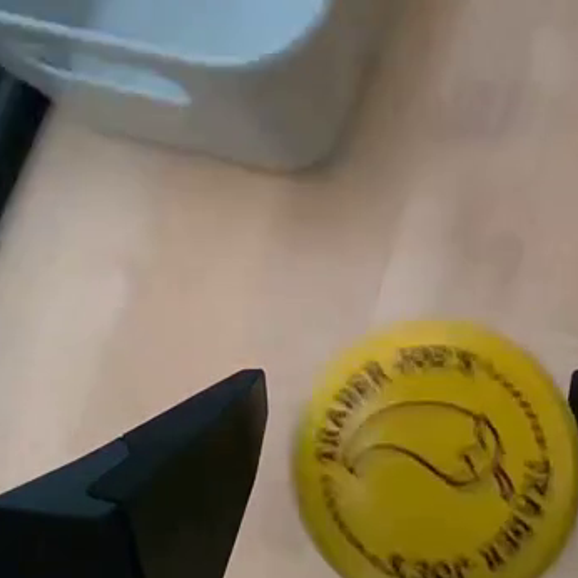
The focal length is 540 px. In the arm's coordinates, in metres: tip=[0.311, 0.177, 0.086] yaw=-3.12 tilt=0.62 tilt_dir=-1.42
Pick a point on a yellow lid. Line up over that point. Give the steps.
Yellow lid: at (436, 460)
Where the gripper would land: (420, 400)
Gap right in the image ≈ 0.002 m
Gap up in the image ≈ -0.012 m
Image right, in the arm's axes = (cos(yaw), sin(yaw)) = (cos(-3.12), sin(-3.12)) = (-1.000, -0.022)
Image up, in the arm's axes = (-sin(yaw), cos(yaw)) = (0.022, -1.000)
Move = gap right * image right + gap up * image up = 0.002 * (-1.000, -0.022) + (-0.012) * (0.022, -1.000) = (-0.002, 0.012) m
New position = tip + move = (0.311, 0.177) + (-0.002, 0.012) = (0.309, 0.189) m
Length of the move = sqrt((-0.002)^2 + 0.012^2) = 0.012 m
Lined up already (within 0.02 m)? 0.012 < 0.02, so yes
